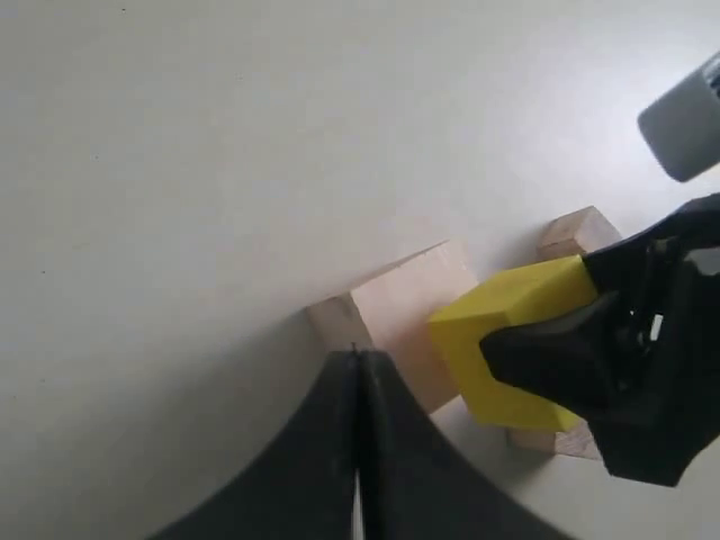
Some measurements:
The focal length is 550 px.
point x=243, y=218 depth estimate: 36.8cm
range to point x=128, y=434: 31.5cm
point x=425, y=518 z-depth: 6.2cm
